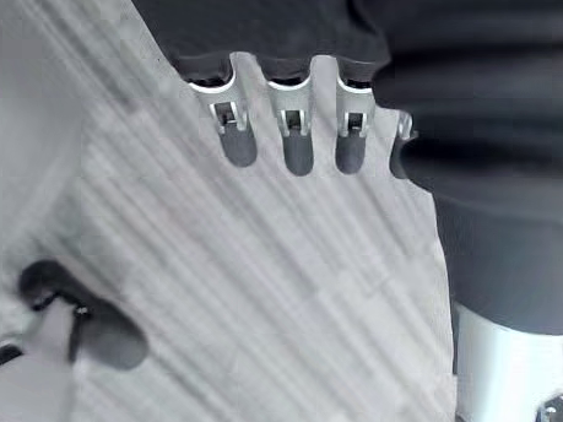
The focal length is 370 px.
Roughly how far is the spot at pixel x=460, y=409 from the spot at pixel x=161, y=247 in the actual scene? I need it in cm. Going straight from the spot at pixel x=460, y=409 to the spot at pixel x=161, y=247 covers 55.8 cm.
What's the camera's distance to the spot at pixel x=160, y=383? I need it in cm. Relative to the camera, the spot at pixel x=160, y=383 sits at a depth of 62.6 cm.
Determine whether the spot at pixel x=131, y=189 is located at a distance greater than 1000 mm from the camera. No
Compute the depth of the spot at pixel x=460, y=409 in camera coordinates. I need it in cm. Relative to the camera, the spot at pixel x=460, y=409 sits at a depth of 9.9 cm.
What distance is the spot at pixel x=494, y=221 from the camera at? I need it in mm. From the lens, the spot at pixel x=494, y=221 is about 71 mm away.
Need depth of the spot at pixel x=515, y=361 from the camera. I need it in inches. The spot at pixel x=515, y=361 appears at a camera distance of 3.2 in.
